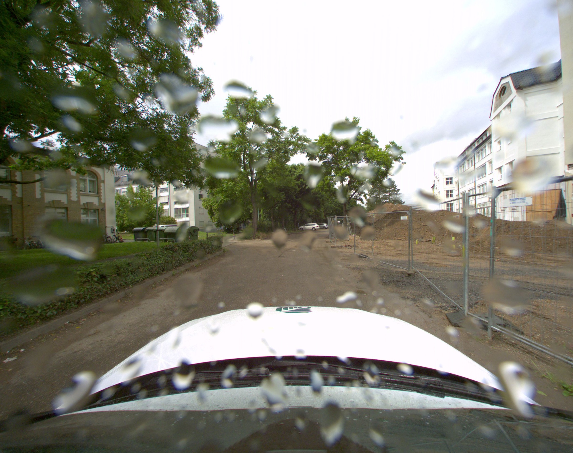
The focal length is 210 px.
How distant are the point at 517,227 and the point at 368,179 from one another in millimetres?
9430

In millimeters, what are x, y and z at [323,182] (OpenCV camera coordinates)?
(3935, -5040, 25485)

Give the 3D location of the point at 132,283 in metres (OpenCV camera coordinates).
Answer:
(-3.68, 1.34, 5.00)

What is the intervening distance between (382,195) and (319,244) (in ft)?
228

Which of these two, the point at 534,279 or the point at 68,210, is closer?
the point at 534,279

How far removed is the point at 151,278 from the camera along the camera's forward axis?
5.56 m

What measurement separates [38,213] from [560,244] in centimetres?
3228

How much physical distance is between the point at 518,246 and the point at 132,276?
15672mm

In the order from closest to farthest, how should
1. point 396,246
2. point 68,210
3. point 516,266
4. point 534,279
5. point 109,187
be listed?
1. point 534,279
2. point 516,266
3. point 396,246
4. point 68,210
5. point 109,187

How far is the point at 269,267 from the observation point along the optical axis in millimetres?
7648

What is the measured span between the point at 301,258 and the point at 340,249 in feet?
11.3

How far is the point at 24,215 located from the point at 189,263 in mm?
18292

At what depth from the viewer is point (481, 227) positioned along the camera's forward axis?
13745 millimetres

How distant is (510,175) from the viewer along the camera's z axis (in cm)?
2871

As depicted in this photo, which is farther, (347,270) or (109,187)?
(109,187)

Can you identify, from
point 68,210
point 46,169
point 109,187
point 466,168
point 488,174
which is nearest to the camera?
point 46,169

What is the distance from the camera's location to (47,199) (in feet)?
56.5

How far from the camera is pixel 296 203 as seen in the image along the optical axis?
34.4m

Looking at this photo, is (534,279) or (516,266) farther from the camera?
(516,266)

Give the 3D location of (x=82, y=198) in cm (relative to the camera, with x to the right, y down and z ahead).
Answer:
(-1860, -240, 1915)

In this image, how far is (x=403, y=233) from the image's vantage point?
54.7ft

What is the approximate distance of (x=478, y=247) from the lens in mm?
10479

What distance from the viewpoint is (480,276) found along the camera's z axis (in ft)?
19.6
